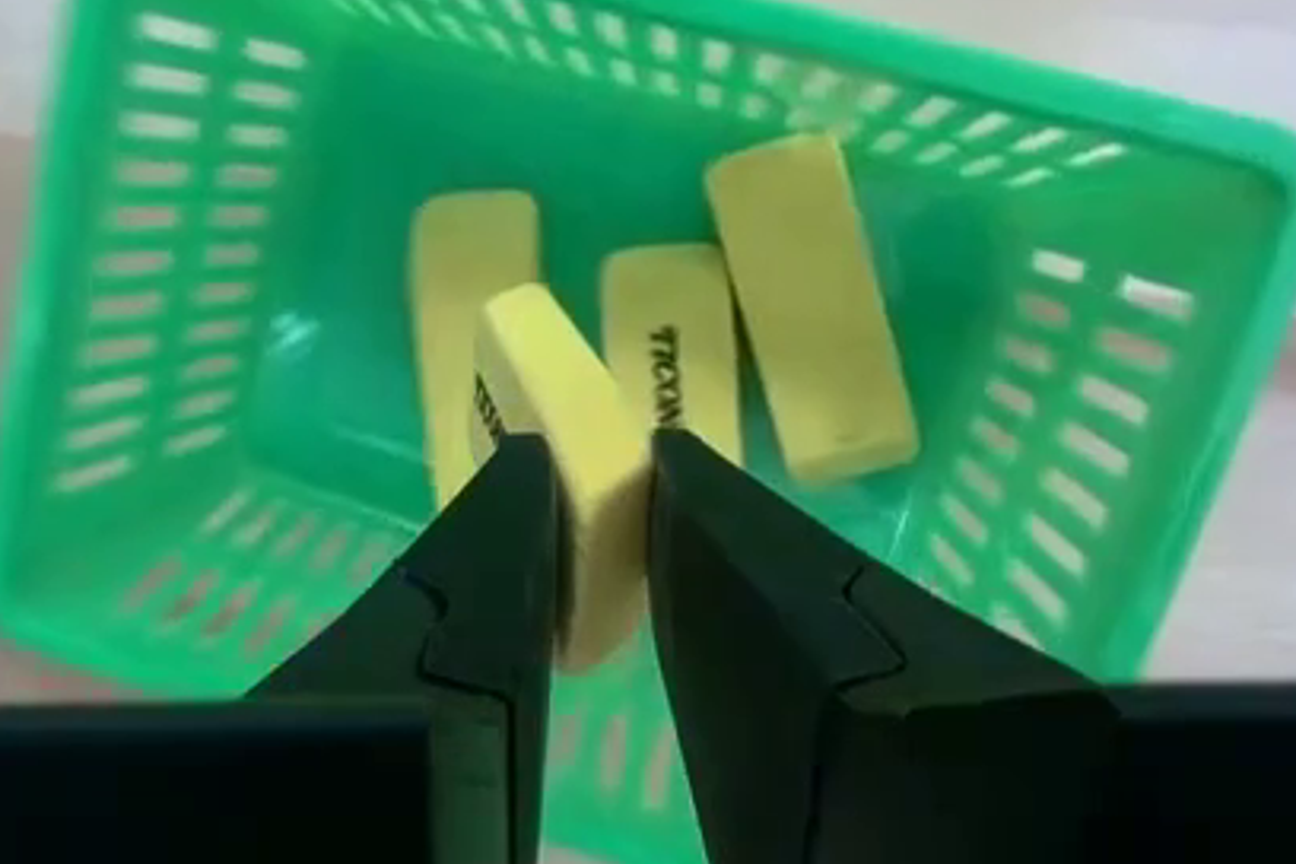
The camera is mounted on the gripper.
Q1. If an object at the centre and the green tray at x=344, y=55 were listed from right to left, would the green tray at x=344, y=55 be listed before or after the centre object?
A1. after

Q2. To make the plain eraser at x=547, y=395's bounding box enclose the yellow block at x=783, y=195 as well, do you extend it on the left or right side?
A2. right

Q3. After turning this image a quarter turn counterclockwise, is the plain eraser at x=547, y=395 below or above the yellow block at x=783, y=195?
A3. below

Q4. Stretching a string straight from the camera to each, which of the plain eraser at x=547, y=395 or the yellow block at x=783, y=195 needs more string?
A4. the yellow block

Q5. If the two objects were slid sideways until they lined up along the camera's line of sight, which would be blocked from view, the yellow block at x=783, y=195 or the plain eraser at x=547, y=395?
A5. the yellow block

